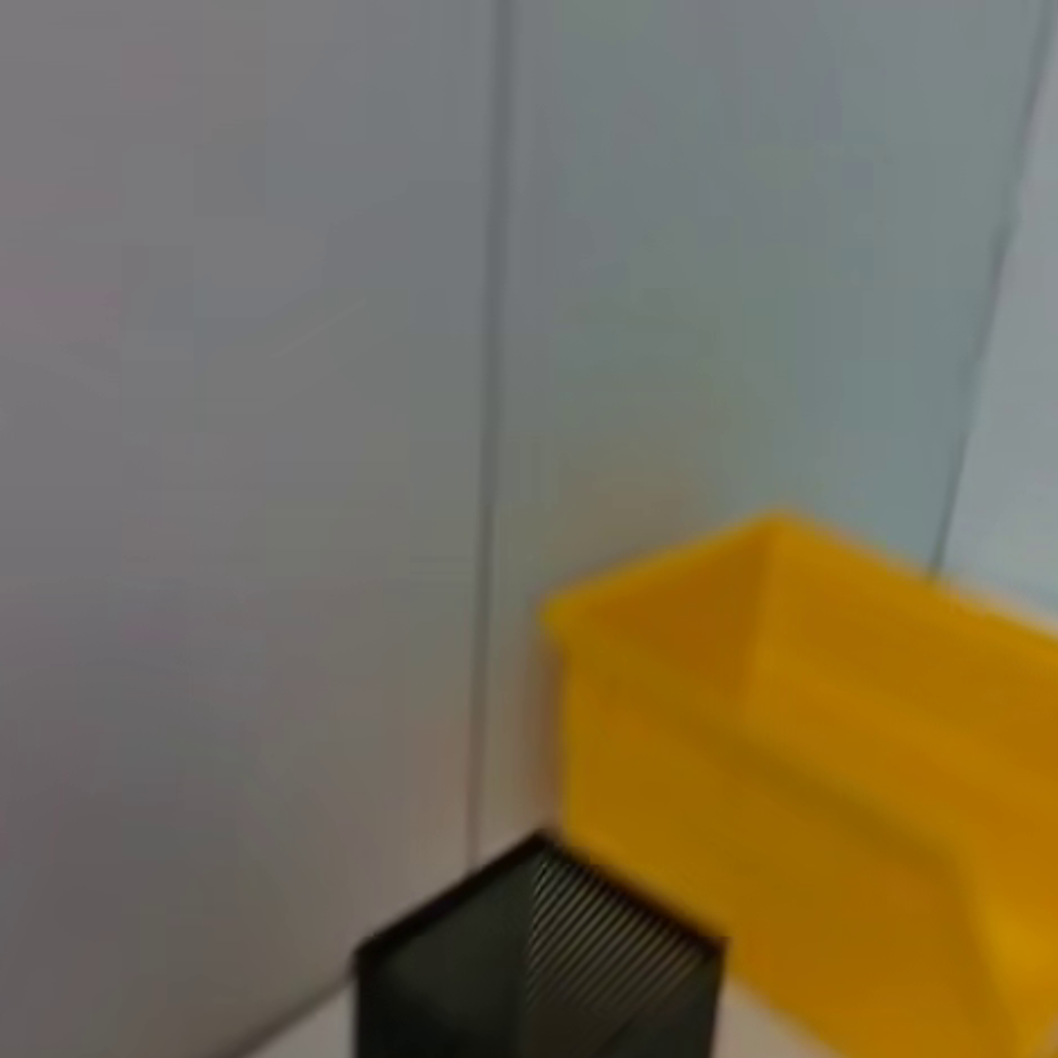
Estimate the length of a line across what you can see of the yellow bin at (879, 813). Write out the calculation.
Real size ≈ 17.2 cm
Edge pixels: (764, 999), (943, 589)
Apparent size = √((943 − 764)² + (999 − 589)²) = 447 px
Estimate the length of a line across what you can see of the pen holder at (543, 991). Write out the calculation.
Real size ≈ 9.7 cm
Edge pixels: (356, 956), (723, 956)
Apparent size = 723 − 356 = 367 px
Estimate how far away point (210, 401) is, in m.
0.368
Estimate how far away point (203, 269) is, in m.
0.353
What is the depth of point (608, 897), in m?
0.396
